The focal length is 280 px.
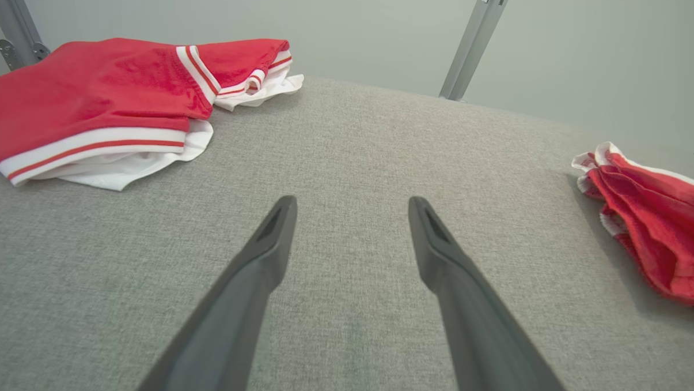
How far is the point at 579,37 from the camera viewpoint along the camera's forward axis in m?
0.631

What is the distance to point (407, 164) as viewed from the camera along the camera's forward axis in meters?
0.239

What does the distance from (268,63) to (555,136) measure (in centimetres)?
36.0

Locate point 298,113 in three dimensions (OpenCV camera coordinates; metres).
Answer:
(-0.047, -0.080, 0.271)

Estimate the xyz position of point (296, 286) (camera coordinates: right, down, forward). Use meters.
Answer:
(-0.027, 0.049, 0.152)

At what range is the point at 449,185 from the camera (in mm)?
229

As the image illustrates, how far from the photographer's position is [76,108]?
0.196 meters

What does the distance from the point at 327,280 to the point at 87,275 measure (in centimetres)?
12.3

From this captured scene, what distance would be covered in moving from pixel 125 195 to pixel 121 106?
61 mm

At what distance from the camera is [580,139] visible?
0.361 meters

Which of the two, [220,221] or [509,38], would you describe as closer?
[220,221]

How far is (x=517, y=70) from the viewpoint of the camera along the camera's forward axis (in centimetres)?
67.4

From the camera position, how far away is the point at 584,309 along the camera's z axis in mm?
177

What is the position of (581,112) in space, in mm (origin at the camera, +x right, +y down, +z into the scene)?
(661, -233, 775)

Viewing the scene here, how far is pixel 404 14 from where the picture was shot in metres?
0.564

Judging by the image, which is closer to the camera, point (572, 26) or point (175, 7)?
point (175, 7)

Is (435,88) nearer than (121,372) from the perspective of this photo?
No

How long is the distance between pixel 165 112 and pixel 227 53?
0.354 ft

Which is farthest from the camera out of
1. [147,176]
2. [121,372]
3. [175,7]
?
[175,7]

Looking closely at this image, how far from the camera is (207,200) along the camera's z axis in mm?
179

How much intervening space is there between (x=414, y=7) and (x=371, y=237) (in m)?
0.569

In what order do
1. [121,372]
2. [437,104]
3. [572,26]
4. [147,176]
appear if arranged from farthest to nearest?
1. [572,26]
2. [437,104]
3. [147,176]
4. [121,372]

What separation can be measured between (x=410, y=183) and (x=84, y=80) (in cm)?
30.1
